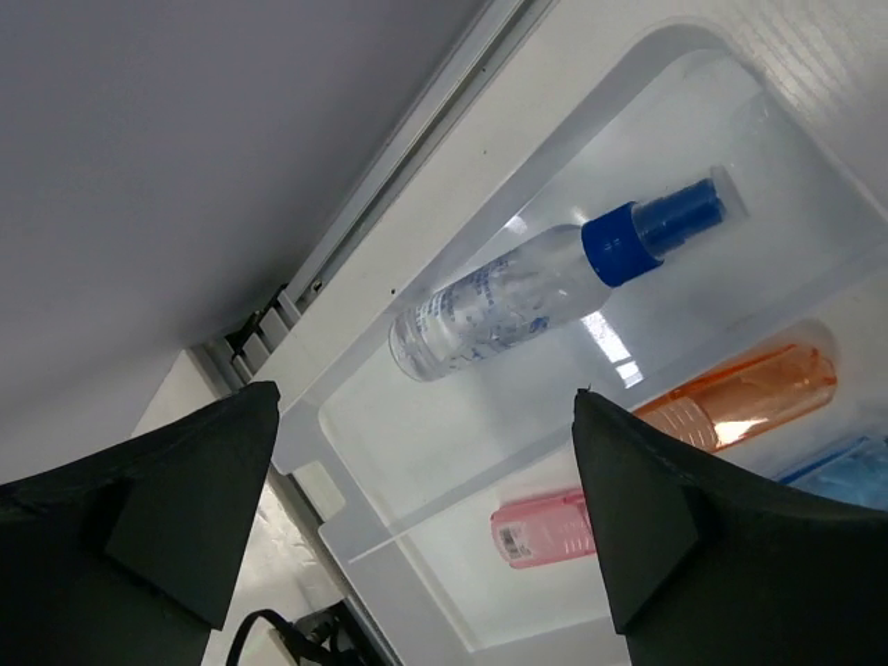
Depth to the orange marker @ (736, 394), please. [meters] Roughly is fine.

0.17

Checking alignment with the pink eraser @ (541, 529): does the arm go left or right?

right

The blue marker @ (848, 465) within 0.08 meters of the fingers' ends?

nope

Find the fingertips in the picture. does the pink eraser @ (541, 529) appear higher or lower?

lower

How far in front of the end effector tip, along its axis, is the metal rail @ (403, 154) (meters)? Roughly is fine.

0.13

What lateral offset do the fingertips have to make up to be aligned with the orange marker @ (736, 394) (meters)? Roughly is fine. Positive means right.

0.10

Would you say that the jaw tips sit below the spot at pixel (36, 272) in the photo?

yep

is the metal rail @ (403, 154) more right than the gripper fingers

nope

